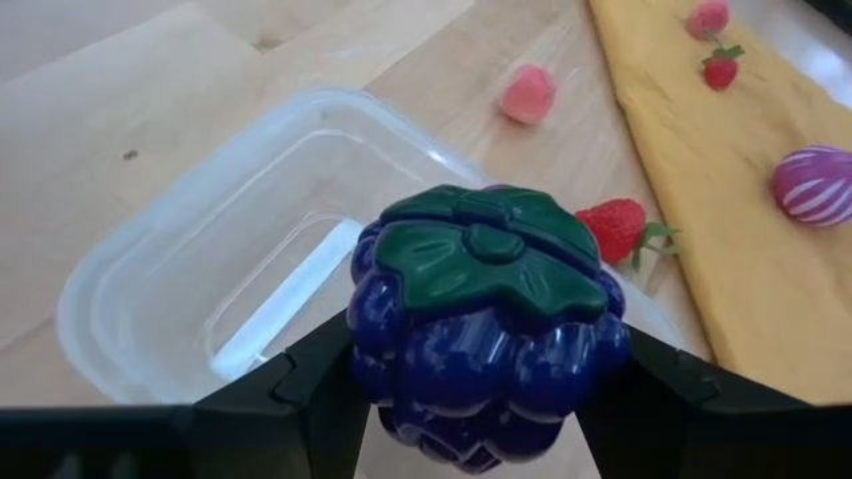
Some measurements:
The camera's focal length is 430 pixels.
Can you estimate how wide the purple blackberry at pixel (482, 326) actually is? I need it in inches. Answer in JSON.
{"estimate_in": 1.8}

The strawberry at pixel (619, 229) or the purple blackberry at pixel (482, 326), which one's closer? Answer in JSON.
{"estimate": "purple blackberry"}

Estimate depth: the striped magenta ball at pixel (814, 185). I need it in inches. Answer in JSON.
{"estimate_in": 10.7}

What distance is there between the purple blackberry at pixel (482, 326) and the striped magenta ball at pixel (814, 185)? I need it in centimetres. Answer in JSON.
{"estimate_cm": 31.7}

